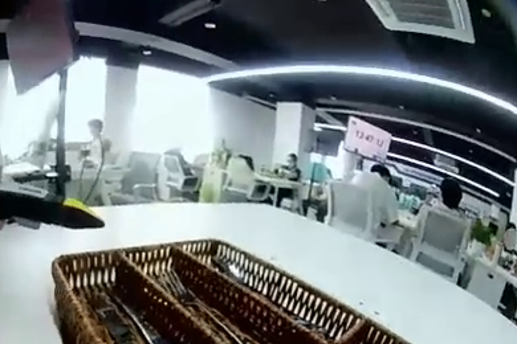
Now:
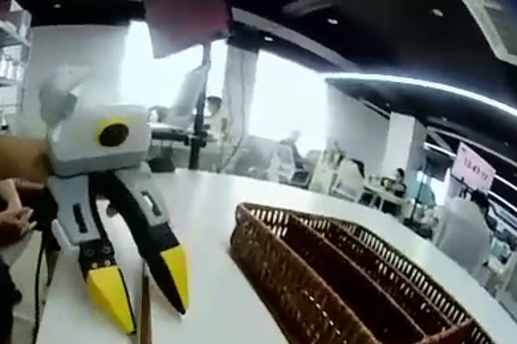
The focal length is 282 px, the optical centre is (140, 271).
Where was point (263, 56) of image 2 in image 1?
[143, 70]
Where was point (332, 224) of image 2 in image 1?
[175, 250]
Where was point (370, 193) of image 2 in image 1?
[263, 184]
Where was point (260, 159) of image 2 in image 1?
[145, 174]
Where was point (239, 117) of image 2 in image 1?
[121, 135]
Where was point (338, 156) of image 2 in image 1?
[226, 155]
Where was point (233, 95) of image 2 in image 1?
[115, 115]
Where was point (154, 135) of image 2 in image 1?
[15, 180]
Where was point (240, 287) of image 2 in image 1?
out of view
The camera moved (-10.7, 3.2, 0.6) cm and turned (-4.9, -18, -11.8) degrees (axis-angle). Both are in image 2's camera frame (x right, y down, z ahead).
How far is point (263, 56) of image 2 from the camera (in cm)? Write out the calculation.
Same point in image 1: (143, 70)
Lens distortion: too large to triangulate
Depth: about 321.3 cm
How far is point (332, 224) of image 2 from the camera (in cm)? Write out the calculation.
Same point in image 1: (175, 250)
Lens distortion: too large to triangulate
Depth: about 33.6 cm
